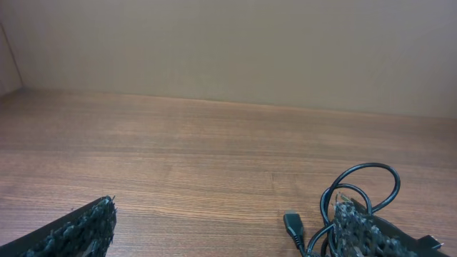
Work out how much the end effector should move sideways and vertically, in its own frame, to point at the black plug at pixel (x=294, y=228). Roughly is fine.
8 centimeters right, then 16 centimeters down
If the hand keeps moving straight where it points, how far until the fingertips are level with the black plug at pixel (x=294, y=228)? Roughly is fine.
~13 centimeters
